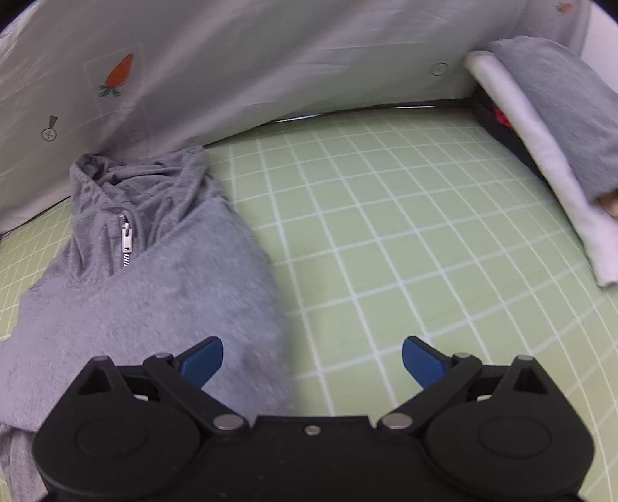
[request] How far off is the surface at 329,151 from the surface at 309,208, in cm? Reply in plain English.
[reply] From the surface at 309,208 to the surface at 329,151 it is 11.0 centimeters.
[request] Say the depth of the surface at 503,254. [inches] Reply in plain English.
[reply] The depth of the surface at 503,254 is 8.9 inches.
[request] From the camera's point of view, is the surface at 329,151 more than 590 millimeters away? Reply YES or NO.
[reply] NO.
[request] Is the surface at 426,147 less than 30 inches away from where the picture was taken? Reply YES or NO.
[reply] YES.
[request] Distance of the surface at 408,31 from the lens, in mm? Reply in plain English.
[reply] The camera sees the surface at 408,31 at a depth of 248 millimeters.
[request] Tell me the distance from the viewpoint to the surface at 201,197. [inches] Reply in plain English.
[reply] In this image, the depth of the surface at 201,197 is roughly 10.6 inches.
